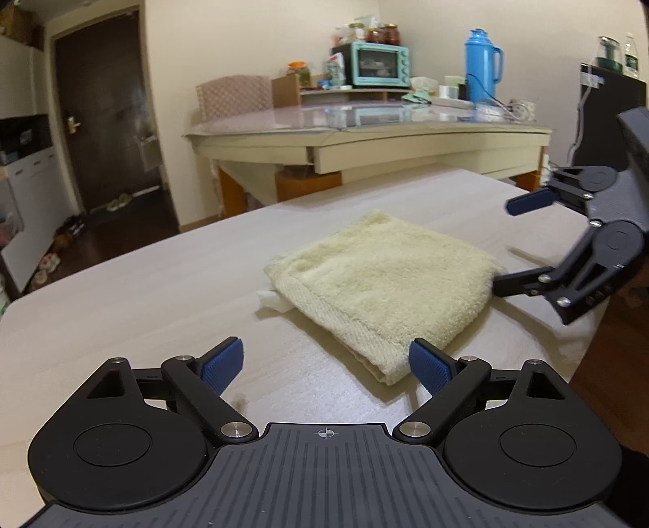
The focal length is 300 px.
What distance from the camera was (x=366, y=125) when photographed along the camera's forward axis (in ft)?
1.407

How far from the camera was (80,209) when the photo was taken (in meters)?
2.375

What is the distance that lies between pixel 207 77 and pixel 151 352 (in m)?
1.769

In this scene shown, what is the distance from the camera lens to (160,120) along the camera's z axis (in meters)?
1.415

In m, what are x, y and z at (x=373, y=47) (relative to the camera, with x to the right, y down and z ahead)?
(0.296, -1.360, 1.496)

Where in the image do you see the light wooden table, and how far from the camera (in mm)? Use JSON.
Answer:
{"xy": [134, 301], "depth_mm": 245}

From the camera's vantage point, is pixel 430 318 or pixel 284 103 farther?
pixel 284 103

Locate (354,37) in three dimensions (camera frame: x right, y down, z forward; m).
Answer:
(0.181, -1.418, 1.466)

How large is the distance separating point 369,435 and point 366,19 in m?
2.270

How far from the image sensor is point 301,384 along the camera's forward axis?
0.551 feet

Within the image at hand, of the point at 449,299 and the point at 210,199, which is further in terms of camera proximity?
the point at 210,199

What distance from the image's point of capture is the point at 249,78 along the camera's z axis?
1.452 metres

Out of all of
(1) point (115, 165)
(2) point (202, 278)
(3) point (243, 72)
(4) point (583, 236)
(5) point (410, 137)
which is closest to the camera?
(4) point (583, 236)

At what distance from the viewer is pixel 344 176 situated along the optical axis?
1.529 feet

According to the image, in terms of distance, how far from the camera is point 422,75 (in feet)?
5.302

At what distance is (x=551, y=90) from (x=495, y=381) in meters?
1.418

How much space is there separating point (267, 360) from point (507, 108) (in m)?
1.082

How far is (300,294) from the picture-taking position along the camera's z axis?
0.215 metres
